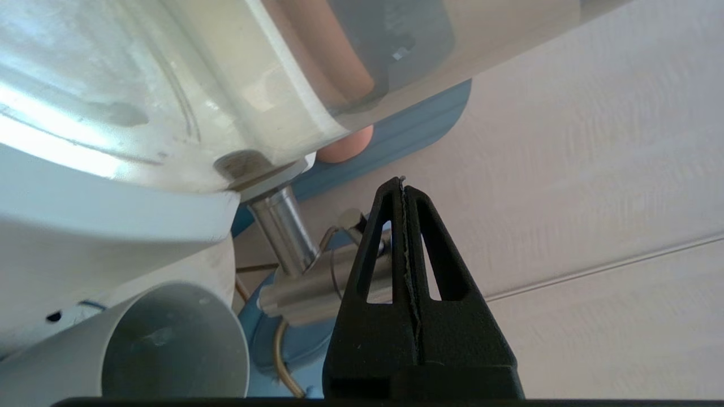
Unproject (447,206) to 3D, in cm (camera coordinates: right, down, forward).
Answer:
(23.5, -0.7, 102.7)

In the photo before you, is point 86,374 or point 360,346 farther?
point 86,374

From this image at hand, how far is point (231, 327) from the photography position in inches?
7.41

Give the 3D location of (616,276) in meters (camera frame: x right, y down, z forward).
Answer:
(0.675, 0.179, 0.976)

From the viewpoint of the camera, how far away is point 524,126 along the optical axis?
0.91 metres

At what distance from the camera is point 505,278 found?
1.05 meters

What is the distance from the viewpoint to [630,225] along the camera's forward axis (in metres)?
0.93

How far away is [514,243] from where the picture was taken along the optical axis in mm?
1014

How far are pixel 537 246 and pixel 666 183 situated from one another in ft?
1.06

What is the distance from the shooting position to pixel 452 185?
100.7cm

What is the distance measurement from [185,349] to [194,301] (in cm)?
5.1

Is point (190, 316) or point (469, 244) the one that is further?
point (469, 244)

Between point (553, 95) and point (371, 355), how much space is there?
96.0 cm

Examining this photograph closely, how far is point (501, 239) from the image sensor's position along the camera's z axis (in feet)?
3.35

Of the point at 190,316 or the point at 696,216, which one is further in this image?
the point at 696,216

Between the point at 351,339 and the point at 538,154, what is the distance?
96.5cm

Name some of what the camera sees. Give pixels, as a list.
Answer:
- tap [307, 291]
- cup [170, 345]

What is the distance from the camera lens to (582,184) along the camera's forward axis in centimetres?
92.0
